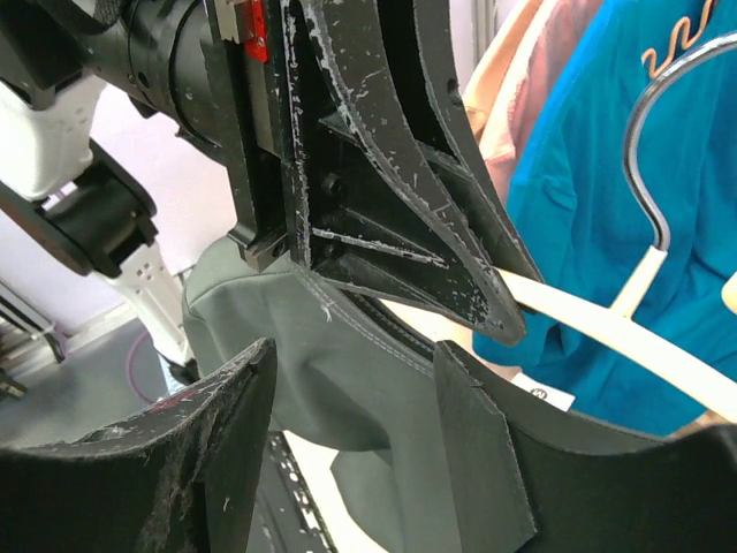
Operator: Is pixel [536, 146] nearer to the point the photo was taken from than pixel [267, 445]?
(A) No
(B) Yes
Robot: B
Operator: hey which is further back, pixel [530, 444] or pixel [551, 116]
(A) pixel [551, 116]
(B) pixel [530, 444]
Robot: A
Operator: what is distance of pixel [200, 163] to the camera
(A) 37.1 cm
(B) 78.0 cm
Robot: B
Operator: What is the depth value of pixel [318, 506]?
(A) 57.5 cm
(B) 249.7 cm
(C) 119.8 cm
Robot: A
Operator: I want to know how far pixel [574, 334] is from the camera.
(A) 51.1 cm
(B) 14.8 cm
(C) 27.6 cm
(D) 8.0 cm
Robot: A
